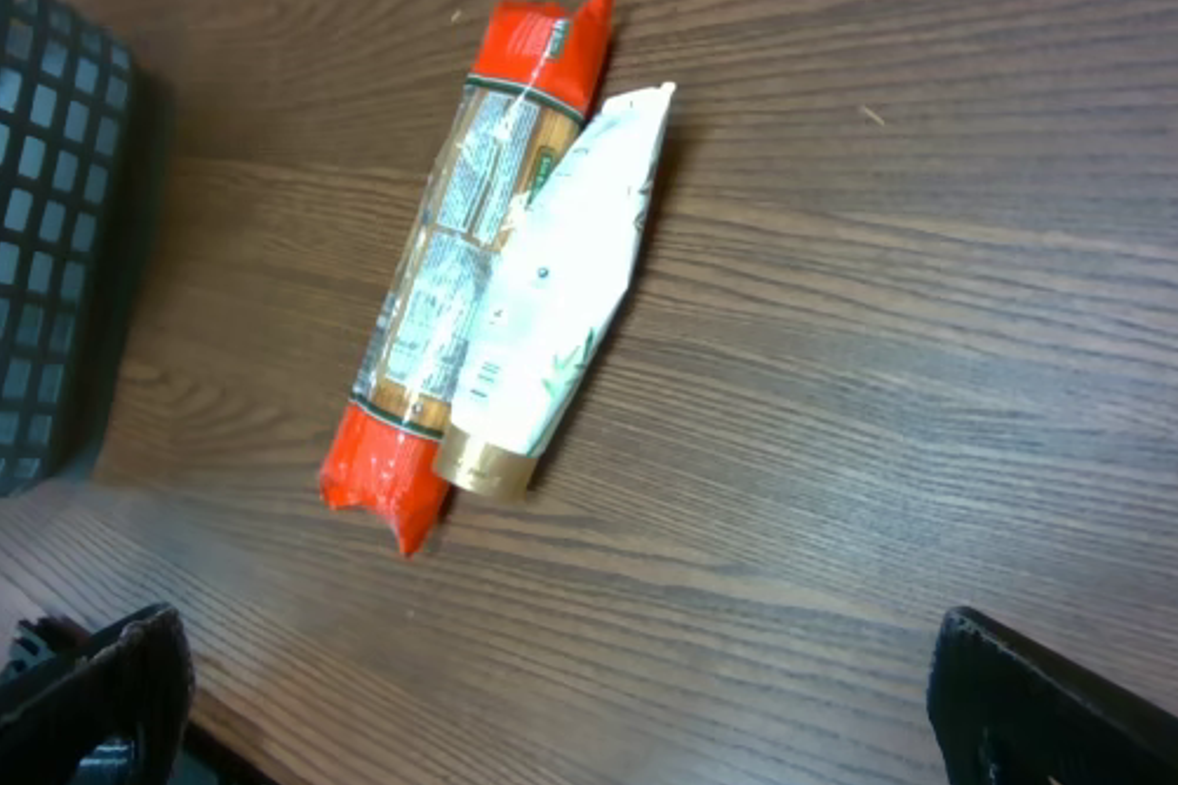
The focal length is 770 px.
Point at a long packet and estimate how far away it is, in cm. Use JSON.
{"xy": [534, 71], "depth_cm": 38.6}
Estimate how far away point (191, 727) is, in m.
0.481
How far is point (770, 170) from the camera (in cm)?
36.4
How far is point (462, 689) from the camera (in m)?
0.394
